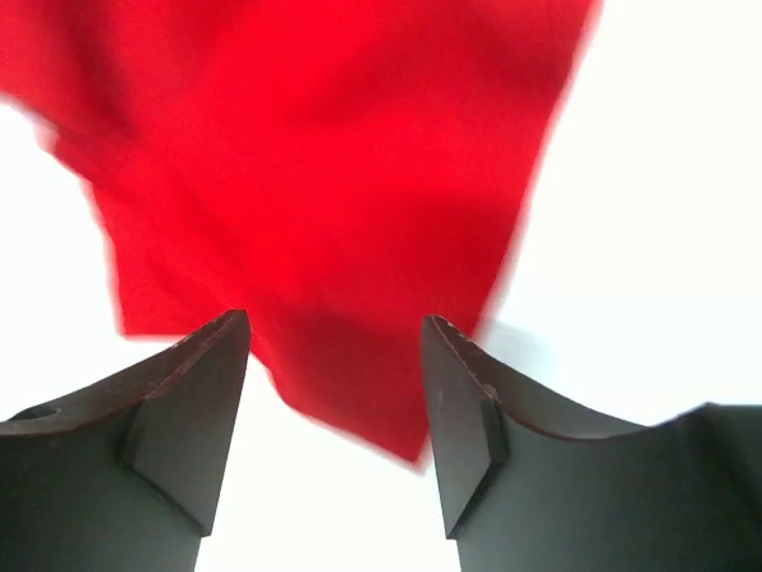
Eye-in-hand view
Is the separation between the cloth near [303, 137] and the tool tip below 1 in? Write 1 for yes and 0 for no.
0
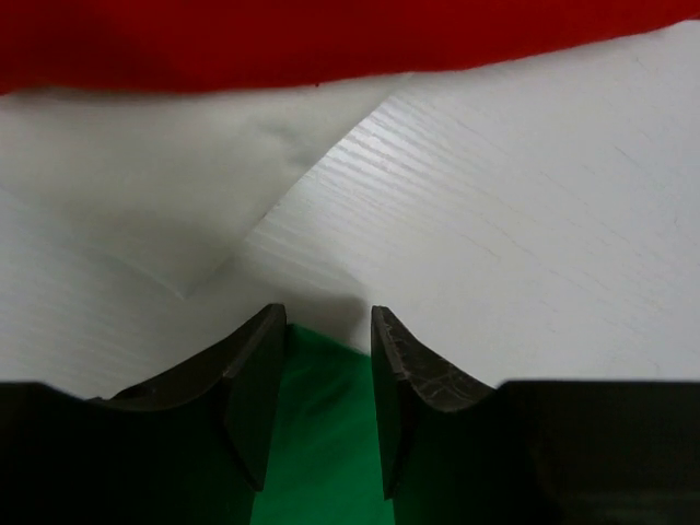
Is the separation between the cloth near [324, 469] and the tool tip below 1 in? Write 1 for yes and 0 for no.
0
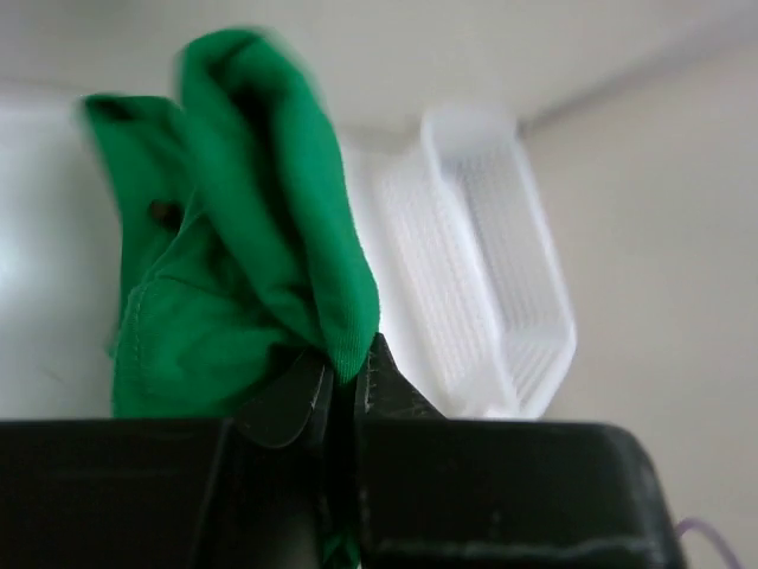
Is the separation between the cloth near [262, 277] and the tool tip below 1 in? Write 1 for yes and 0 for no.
0
